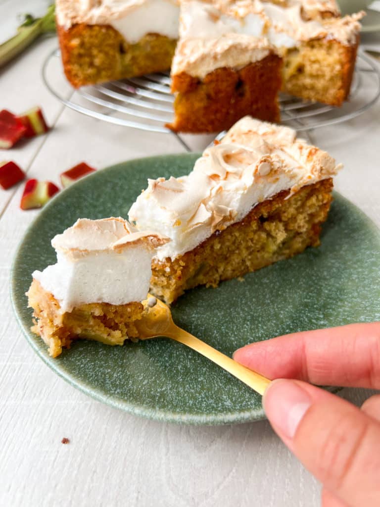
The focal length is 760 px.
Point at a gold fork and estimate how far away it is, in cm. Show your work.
Pixel: (169, 329)
Edges: (144, 313), (266, 387)
Size in the image = sqrt((266 - 144)**2 + (387 - 313)**2) = 143 px
Physical size ~ 5.8 cm
Distance from the camera = focal length * physical size / size in the image = 760 * 5.8 / 143 = 30.8 cm
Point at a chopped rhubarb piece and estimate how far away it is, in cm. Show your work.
Pixel: (37, 193)
Edges: (20, 204), (54, 184)
Size in the image = sqrt((54 - 20)**2 + (204 - 184)**2) = 39 px
Physical size ~ 2.1 cm
Distance from the camera = focal length * physical size / size in the image = 760 * 2.1 / 39 = 40.9 cm
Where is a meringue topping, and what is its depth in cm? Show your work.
Pixel: (229, 183)
Edges: (139, 229), (311, 145)
Size in the image = sqrt((311 - 139)**2 + (229 - 145)**2) = 191 px
Physical size ~ 8.5 cm
Distance from the camera = focal length * physical size / size in the image = 760 * 8.5 / 191 = 33.8 cm
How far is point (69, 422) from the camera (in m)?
0.297
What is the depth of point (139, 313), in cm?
30.8
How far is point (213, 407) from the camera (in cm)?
28.1
